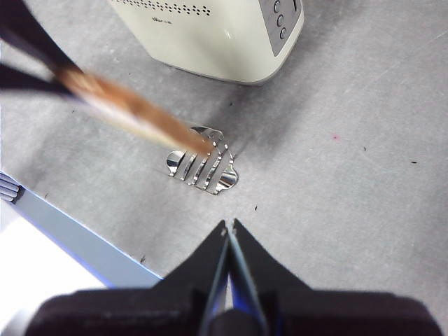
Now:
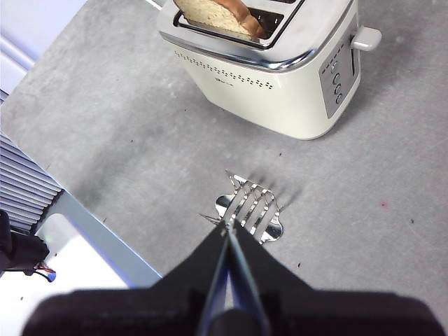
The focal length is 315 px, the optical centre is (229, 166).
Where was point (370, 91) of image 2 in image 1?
[315, 33]
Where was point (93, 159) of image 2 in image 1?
[31, 135]
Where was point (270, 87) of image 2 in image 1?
[208, 12]
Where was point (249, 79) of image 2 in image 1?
[185, 7]
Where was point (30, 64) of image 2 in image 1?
out of view
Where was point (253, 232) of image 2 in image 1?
[206, 184]
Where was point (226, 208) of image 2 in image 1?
[178, 164]
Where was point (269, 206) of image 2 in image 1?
[222, 155]
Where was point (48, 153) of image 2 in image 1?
out of view
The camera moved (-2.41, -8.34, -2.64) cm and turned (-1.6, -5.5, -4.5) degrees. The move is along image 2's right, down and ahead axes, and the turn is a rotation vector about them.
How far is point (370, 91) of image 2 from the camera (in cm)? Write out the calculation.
In image 1: (315, 33)
Lens distortion: small
Corrected for the turn = (315, 33) rotated by (1.6, 5.5, 4.5) degrees = (361, 27)
Parallax in y = 27 − 91 = -64 px
Pixels from centre = 27 − 166 = -139 px
Depth = (focal length × move down − pixels from centre × move ahead) ÷ parallax = (315 × (-8.34) − (-139) × (-2.64)) ÷ (-64) = (-2627.1 − 366.96) ÷ (-64) = -2994.06 ÷ (-64) = 46.8 cm
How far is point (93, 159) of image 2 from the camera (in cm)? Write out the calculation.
In image 1: (31, 135)
Lens distortion: small
Corrected for the turn = (31, 135) rotated by (1.6, 5.5, 4.5) degrees = (73, 114)
Parallax in y = 114 − 159 = -45 px
Pixels from centre = 114 − 166 = -52 px
Depth = (focal length × move down − pixels from centre × move ahead) ÷ parallax = (315 × (-8.34) − (-52) × (-2.64)) ÷ (-45) = (-2627.1 − 137.28) ÷ (-45) = -2764.38 ÷ (-45) = 61.4 cm
